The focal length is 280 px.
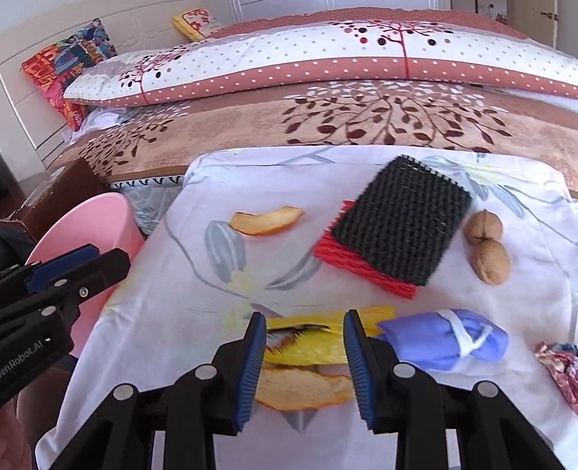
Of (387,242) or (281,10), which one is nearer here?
(387,242)

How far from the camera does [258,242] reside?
260mm

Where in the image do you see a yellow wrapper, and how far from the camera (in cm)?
(303, 345), 16.2 cm

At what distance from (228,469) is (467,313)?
7.15 inches

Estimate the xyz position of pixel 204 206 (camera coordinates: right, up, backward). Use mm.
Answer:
(-98, 33, -316)

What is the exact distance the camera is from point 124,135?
574mm

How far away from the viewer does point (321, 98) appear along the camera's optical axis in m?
0.443

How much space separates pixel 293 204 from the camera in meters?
0.287

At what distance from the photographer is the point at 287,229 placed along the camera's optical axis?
26.4 centimetres

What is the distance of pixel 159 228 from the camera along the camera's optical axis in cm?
30.2

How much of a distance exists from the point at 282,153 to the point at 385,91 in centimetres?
25.2

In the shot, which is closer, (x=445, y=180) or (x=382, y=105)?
(x=445, y=180)

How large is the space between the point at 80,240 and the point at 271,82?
46.0cm

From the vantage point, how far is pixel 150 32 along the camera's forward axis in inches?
41.77

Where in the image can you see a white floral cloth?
[180,282]

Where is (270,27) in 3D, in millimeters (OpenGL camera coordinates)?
(-108, 1005, -1089)

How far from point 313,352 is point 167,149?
17.30 inches

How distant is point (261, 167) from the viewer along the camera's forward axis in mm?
339

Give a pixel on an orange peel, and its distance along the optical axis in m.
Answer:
(266, 221), 0.261 m

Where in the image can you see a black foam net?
(405, 231)

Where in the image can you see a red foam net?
[340,253]

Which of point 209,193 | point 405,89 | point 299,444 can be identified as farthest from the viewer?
point 405,89
